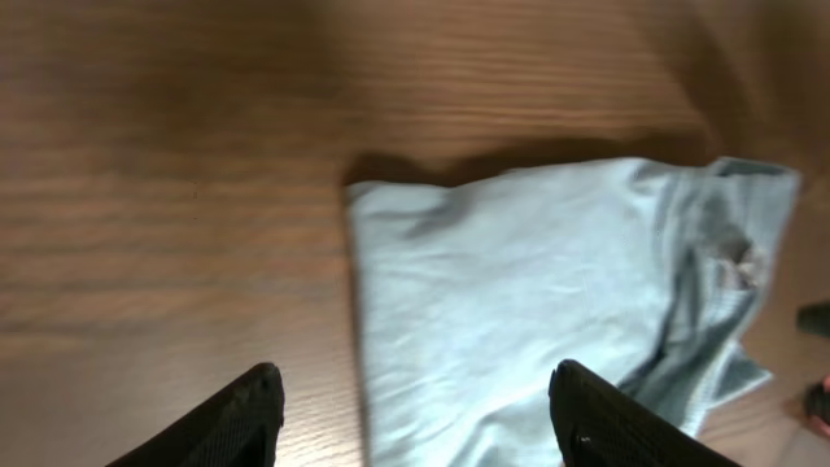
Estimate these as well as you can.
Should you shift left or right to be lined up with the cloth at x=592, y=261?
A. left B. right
B.
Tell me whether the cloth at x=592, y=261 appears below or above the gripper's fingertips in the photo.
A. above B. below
A.
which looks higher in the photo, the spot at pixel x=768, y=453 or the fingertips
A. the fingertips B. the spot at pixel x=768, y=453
A.
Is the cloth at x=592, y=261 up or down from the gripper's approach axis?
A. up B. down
B.
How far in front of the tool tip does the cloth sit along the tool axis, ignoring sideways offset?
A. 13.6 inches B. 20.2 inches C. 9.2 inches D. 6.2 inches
D.
